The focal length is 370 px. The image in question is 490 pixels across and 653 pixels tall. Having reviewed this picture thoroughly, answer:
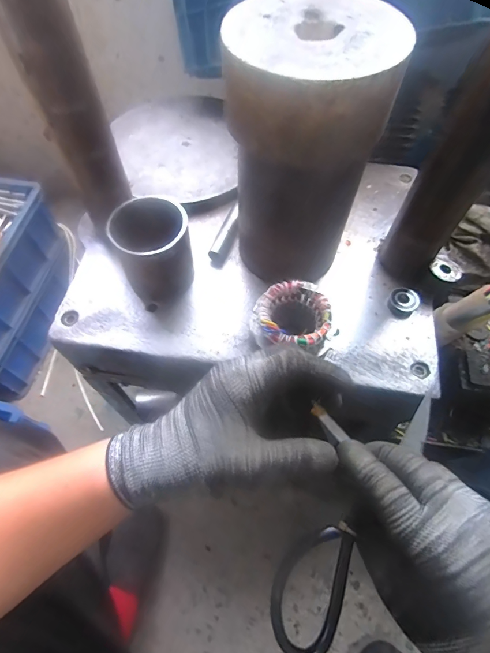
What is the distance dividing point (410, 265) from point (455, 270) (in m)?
0.050

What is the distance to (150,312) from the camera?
0.443m

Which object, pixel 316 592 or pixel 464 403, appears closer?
pixel 464 403

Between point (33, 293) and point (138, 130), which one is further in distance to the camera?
point (33, 293)

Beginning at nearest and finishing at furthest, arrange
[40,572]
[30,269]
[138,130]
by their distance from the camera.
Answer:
[40,572], [138,130], [30,269]

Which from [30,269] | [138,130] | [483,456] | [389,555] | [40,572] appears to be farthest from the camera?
[30,269]

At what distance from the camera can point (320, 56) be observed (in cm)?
26.0

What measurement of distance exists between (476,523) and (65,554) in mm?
277

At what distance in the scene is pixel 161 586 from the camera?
25.31 inches

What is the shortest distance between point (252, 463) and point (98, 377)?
34.6 centimetres

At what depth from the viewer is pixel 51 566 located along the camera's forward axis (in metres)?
0.267

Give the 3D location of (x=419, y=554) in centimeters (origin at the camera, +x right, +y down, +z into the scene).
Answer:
(9.9, 13.0, 21.3)

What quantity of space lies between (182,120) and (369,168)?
306mm

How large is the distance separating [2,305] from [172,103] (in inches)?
19.60

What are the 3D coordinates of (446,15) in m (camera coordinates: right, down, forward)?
(0.257, -0.399, 0.472)

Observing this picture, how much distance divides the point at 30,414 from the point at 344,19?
87.3cm

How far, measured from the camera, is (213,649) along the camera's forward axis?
2.016ft

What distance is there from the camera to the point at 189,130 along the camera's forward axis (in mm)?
573

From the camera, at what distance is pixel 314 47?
0.267m

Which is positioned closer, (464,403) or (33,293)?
(464,403)

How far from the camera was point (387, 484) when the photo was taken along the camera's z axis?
0.775 ft

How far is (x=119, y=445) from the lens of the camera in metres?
0.262

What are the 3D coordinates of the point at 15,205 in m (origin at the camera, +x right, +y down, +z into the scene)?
(-0.466, -0.245, 0.729)
